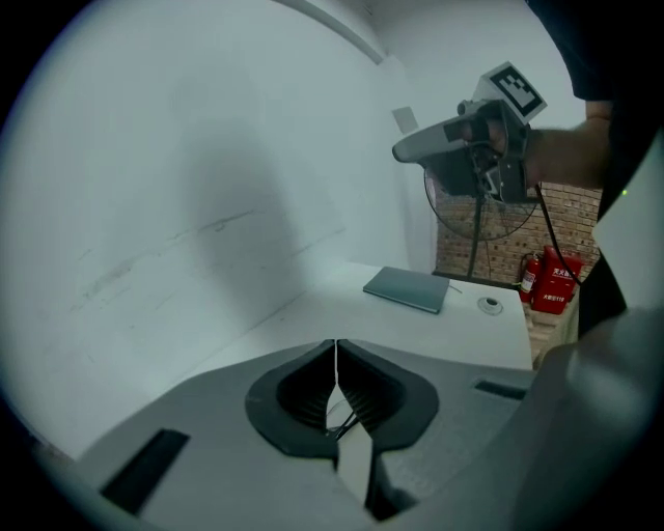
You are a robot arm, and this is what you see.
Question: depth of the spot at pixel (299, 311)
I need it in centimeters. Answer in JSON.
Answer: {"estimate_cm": 41.2}

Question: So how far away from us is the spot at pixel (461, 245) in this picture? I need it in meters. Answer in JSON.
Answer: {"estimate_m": 1.281}

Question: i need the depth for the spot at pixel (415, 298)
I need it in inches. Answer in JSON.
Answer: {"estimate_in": 13.5}

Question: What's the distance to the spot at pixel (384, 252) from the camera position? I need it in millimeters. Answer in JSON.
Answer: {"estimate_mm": 907}

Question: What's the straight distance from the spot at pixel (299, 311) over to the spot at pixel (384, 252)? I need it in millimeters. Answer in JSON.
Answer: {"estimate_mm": 665}

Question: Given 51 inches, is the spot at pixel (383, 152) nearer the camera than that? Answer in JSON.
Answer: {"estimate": true}

